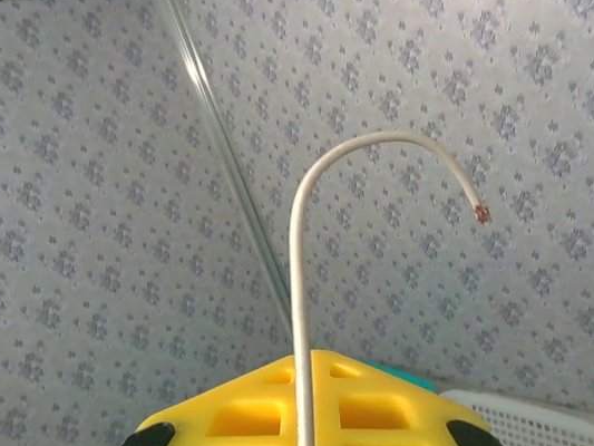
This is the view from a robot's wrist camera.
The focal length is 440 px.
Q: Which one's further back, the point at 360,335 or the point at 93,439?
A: the point at 360,335
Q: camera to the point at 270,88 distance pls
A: 34.0 inches
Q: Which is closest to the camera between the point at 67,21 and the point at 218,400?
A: the point at 218,400
